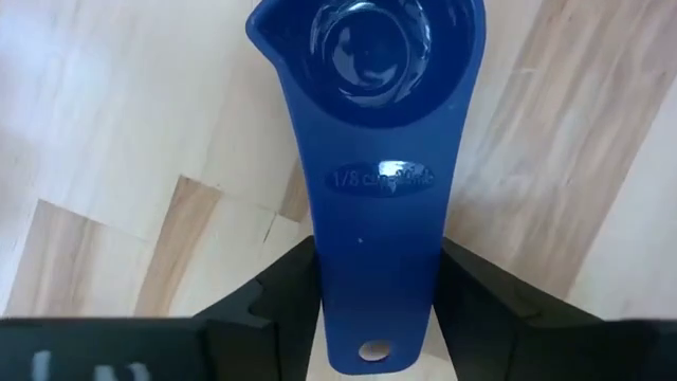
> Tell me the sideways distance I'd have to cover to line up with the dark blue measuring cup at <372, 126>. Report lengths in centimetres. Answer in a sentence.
The side-to-side move that centers the gripper on the dark blue measuring cup at <372, 126> is 0.4 centimeters left.
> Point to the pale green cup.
I can't see the pale green cup here.
